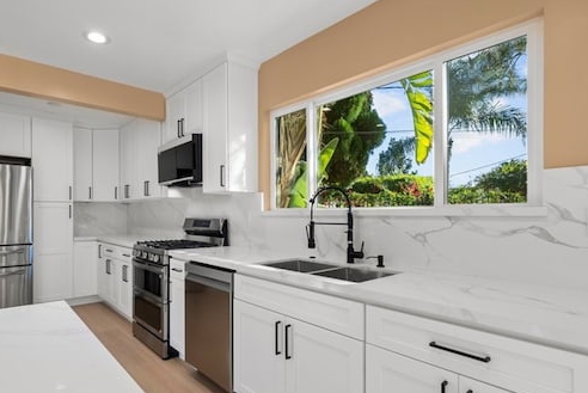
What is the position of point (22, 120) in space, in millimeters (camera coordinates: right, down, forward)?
(-3209, -902, 3807)

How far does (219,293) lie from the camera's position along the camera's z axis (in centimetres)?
222

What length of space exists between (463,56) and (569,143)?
715 millimetres

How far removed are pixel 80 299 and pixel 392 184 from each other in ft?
14.0

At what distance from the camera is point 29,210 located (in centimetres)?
352

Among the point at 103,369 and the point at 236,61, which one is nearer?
the point at 103,369

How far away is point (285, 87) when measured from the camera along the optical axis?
280 cm

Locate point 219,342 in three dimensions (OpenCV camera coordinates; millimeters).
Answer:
(-510, 984, 2233)

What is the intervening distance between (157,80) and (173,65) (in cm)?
42

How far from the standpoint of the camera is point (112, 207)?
505cm

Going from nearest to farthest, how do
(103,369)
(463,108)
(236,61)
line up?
(103,369) → (463,108) → (236,61)

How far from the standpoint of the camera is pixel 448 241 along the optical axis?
1843 millimetres

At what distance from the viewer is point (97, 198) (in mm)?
4558

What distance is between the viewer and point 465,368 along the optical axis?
1175 mm

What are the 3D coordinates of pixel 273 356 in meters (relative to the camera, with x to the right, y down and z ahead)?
(-0.12, 0.89, 1.86)

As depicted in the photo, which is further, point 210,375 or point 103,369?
point 210,375

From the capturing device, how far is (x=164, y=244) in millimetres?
3189

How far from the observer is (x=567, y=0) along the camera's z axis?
5.21 feet

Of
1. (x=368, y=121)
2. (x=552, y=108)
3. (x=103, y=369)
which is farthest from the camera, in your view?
(x=368, y=121)

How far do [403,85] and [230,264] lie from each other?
1.55m

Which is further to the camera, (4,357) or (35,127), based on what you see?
(35,127)

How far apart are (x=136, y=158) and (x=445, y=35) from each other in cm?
361

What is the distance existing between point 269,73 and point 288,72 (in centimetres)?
24
